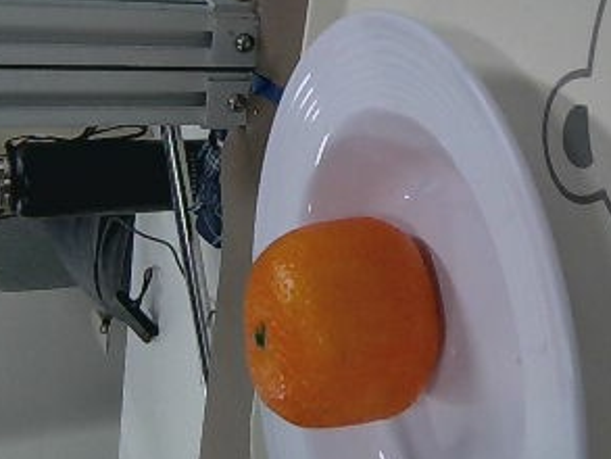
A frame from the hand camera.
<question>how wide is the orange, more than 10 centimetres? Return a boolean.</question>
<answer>false</answer>
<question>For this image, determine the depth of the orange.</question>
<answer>30 centimetres</answer>
